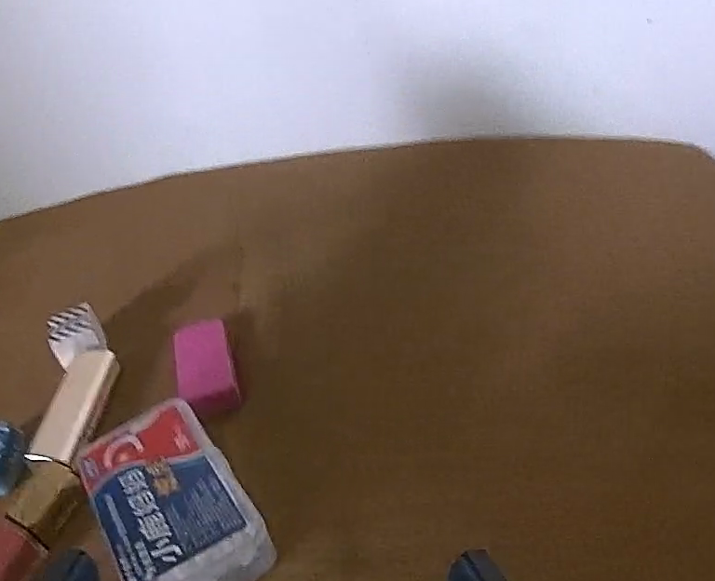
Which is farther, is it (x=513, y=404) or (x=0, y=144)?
(x=0, y=144)

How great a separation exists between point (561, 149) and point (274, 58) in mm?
305

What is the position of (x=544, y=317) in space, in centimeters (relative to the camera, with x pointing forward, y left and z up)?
(37.0, -12.6, -1.5)

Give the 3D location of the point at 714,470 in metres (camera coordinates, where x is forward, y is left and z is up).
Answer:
(0.261, -0.202, -0.088)

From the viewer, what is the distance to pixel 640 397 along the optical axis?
308mm

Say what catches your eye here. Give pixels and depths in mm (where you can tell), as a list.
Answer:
- desk (561,360): 338 mm
- clear case (180,509)

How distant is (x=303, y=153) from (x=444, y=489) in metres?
0.408

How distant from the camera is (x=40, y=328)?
417 millimetres

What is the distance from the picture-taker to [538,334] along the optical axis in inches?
14.07

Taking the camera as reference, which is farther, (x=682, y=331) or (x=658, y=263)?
(x=658, y=263)

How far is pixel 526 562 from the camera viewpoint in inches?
9.37

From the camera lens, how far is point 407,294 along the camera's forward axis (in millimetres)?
401

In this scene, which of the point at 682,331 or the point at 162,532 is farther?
the point at 682,331

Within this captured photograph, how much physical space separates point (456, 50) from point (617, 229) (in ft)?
0.753

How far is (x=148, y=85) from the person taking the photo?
1.732 feet

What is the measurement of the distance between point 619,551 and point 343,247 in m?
0.303

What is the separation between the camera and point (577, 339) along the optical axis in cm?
35.2

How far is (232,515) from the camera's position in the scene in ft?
0.804
